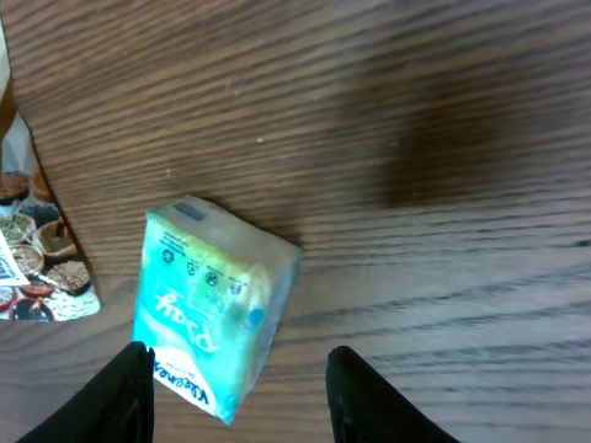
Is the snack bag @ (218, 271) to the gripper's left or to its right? Left.
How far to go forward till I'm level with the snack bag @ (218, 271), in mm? Around 36 mm.
